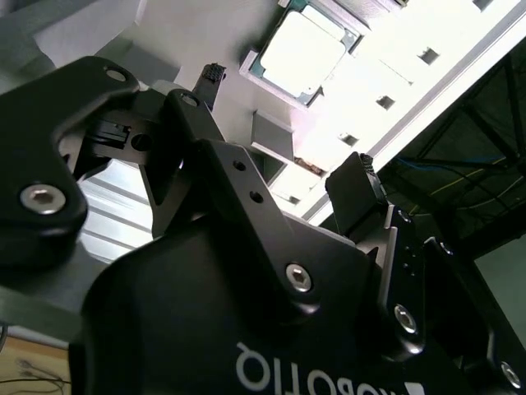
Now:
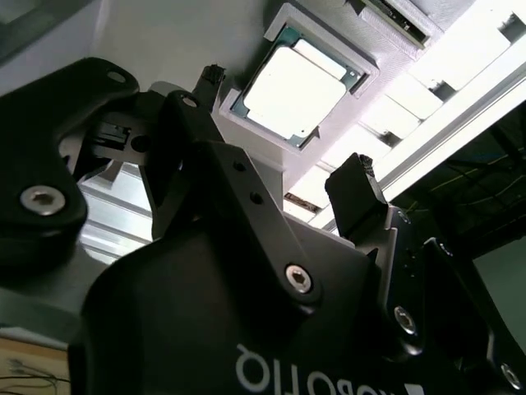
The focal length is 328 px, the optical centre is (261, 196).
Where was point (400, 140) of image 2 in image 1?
[394, 102]
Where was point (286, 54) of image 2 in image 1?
[296, 18]
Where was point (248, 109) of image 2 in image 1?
[264, 69]
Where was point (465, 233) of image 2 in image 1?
[467, 237]
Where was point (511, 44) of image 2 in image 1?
[481, 11]
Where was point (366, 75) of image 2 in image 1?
[361, 36]
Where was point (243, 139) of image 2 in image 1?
[258, 98]
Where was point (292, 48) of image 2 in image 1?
[301, 12]
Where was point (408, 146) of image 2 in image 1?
[401, 108]
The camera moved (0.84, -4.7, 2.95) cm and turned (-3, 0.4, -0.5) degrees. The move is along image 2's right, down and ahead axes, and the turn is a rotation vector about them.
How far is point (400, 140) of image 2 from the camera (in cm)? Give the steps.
Same point in image 1: (394, 102)
Lens distortion: small
Without the rotation = (394, 102) rotated by (3, -0.4, 0.5) degrees = (394, 85)
Disparity in y = 85 - 140 = -55 px
Pixels from centre = 85 - 196 = -111 px
Depth = (focal length · move down - pixels from centre · move ahead) / disparity = (328 · (-4.7) - (-111) · 2.95) / (-55) = (-1541.6 - (-327.45)) / (-55) = -1214.15 / (-55) = 22.1 cm
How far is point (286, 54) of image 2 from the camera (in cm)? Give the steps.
Same point in image 1: (296, 18)
Lens distortion: small
Without the rotation = (296, 18) rotated by (3, -0.4, 0.5) degrees = (296, -4)
Disparity in y = -4 - 54 = -58 px
Pixels from centre = -4 - 196 = -200 px
Depth = (focal length · move down - pixels from centre · move ahead) / disparity = (328 · (-4.7) - (-200) · 2.95) / (-58) = (-1541.6 - (-590)) / (-58) = -951.6 / (-58) = 16.4 cm
